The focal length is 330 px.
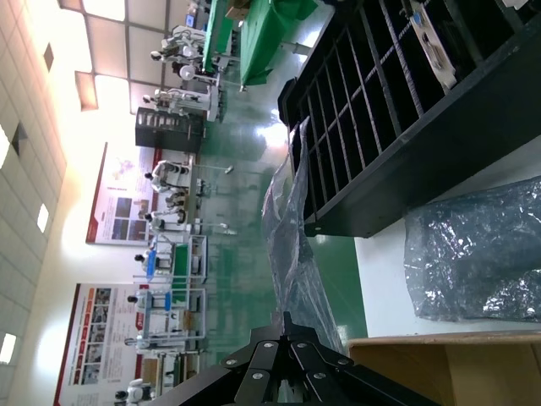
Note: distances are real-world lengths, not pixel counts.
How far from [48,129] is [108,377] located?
4.626m

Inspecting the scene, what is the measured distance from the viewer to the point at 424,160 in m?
0.410

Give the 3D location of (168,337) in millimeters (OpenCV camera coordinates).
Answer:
(-1792, 2440, 5939)

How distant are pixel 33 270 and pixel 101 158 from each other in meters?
2.639

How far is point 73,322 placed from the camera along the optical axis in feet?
20.046

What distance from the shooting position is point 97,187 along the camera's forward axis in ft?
23.175

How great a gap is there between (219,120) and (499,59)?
6418 millimetres

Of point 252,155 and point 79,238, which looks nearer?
point 252,155

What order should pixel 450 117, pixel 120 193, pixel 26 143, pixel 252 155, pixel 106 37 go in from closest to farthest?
pixel 450 117 → pixel 252 155 → pixel 26 143 → pixel 106 37 → pixel 120 193

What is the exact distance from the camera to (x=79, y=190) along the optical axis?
6904 mm

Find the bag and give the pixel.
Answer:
(292, 255)

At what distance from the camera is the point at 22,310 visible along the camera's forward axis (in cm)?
561.6

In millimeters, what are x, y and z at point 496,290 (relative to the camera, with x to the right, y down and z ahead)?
(265, 103, 381)

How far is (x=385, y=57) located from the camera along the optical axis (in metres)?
0.453

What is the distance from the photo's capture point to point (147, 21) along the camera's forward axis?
5749mm

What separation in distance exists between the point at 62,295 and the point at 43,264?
27.58 inches

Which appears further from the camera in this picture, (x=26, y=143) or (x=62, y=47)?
(x=62, y=47)

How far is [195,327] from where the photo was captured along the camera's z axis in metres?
6.109

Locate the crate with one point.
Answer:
(406,127)
